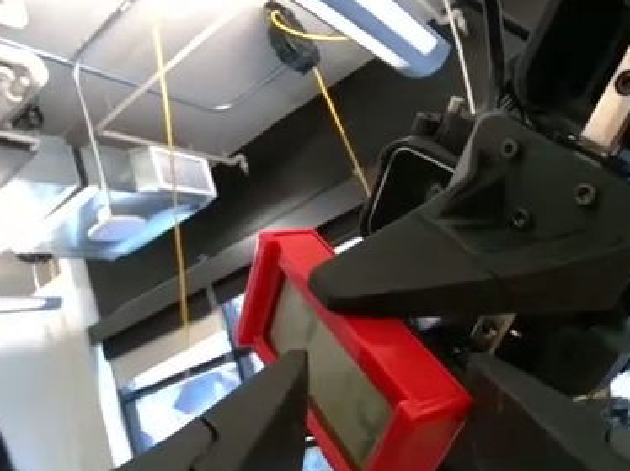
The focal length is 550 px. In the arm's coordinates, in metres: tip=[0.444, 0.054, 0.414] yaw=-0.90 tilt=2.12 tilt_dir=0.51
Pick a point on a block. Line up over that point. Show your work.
Block: pixel (356, 384)
Where the gripper would land: (385, 374)
Gap right in the picture ≈ -0.006 m
Gap up in the picture ≈ 0.004 m
Picture right, in the arm's axes = (cos(yaw), sin(yaw)) = (cos(-0.90), sin(-0.90)) = (0.622, -0.783)
Picture up, in the arm's axes = (-sin(yaw), cos(yaw)) = (0.783, 0.622)
Move = gap right * picture right + gap up * picture up = -0.006 * (0.622, -0.783) + 0.004 * (0.783, 0.622) = (-0.001, 0.007) m
New position = tip + move = (0.444, 0.054) + (-0.001, 0.007) = (0.443, 0.061) m
Length of the move = sqrt((-0.001)^2 + 0.007^2) = 0.007 m
Lined up already (within 0.02 m)? 0.007 < 0.02, so yes
